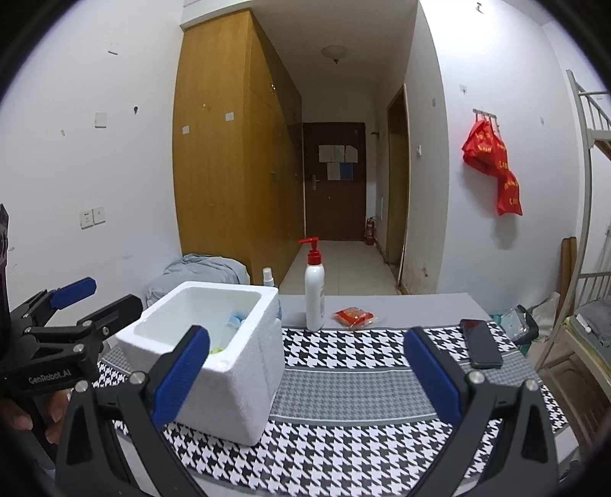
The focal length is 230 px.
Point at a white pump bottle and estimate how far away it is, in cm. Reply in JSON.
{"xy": [314, 294], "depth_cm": 46.6}
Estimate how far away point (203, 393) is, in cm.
19.8
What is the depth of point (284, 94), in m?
2.212
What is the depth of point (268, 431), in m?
0.262
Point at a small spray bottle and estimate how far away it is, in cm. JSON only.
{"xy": [268, 277], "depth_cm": 50.9}
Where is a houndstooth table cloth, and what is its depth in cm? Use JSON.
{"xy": [344, 390], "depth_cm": 33.6}
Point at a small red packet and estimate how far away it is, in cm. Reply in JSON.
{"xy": [353, 316], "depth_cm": 50.3}
